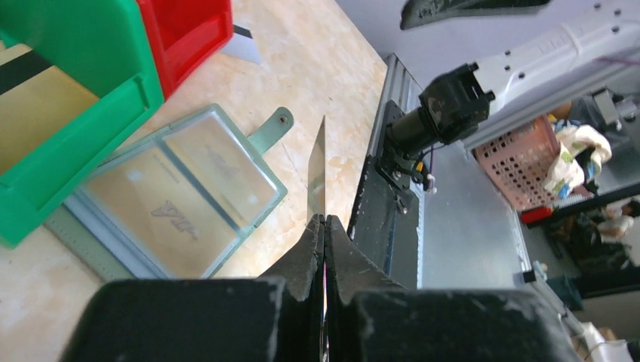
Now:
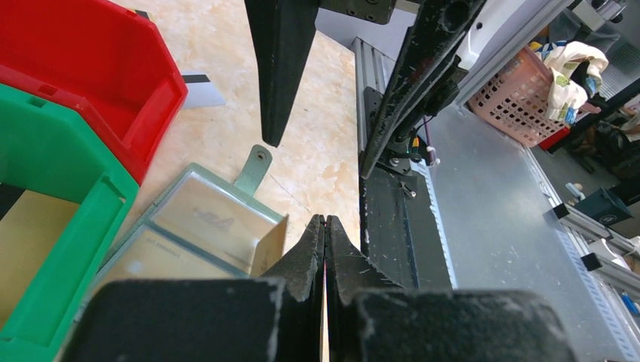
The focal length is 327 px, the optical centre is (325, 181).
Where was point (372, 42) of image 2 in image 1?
[406, 63]
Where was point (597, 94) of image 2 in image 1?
[592, 181]
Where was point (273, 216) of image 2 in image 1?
[274, 181]
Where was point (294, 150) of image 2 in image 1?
[310, 130]
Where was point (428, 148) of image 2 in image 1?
[428, 175]
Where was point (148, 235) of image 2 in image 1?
[155, 152]
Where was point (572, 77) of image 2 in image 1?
[576, 157]
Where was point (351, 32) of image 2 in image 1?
[389, 47]
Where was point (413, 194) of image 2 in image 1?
[405, 210]
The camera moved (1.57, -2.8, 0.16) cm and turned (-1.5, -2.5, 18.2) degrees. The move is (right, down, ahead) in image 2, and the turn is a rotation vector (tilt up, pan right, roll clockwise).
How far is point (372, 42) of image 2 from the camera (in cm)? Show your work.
Match in image 1: (406, 63)
Lens distortion: small
Corrected for the turn = (406, 63) rotated by (1.5, 2.5, -18.2) degrees = (379, 30)
Parallax in y = 30 - 42 = -12 px
Pixels from centre = 30 - 181 = -151 px
Depth = (focal length * move down - pixels from centre * move ahead) / parallax = (327 * (-2.8) - (-151) * 0.16) / (-12) = (-915.6 - (-24.16)) / (-12) = -891.44 / (-12) = 74.3 cm
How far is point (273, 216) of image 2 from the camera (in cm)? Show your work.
Match in image 1: (274, 181)
Lens distortion: small
Corrected for the turn = (274, 181) rotated by (1.5, 2.5, -18.2) degrees = (289, 186)
Parallax in y = 186 - 216 = -30 px
Pixels from centre = 186 - 181 = 5 px
Depth = (focal length * move down - pixels from centre * move ahead) / parallax = (327 * (-2.8) - 5 * 0.16) / (-30) = (-915.6 - 0.8) / (-30) = -916.4 / (-30) = 30.5 cm
